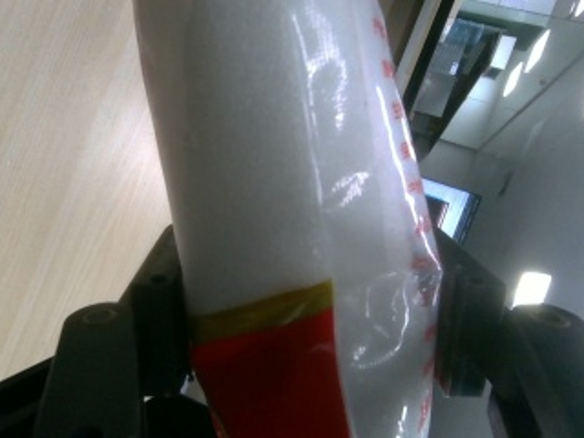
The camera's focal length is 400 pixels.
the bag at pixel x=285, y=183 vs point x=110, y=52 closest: The bag at pixel x=285, y=183.
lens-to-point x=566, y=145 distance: 3.71m.
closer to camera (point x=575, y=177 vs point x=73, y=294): Point x=73, y=294.
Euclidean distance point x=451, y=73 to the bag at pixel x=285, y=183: 4.49m.
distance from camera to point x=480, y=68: 3.91m.
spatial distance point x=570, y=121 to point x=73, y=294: 4.49m.
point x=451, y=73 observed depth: 4.03m.
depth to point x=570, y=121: 3.77m.
